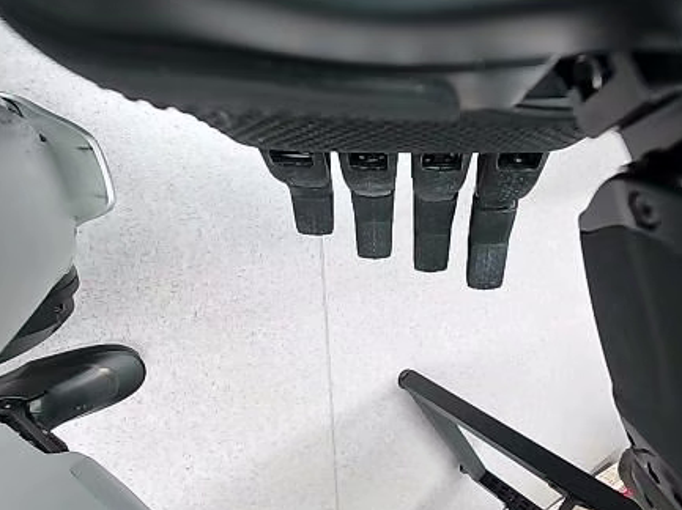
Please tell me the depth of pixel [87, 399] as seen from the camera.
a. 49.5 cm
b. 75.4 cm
a. 49.5 cm
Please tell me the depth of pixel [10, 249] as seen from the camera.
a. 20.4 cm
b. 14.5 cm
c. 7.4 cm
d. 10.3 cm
b. 14.5 cm
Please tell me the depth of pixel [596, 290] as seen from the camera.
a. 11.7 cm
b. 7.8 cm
b. 7.8 cm
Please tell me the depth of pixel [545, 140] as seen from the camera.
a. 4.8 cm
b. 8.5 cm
b. 8.5 cm
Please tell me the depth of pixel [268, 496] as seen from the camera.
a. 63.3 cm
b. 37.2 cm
a. 63.3 cm
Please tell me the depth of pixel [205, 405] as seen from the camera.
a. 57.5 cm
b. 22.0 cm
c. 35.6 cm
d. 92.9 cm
a. 57.5 cm
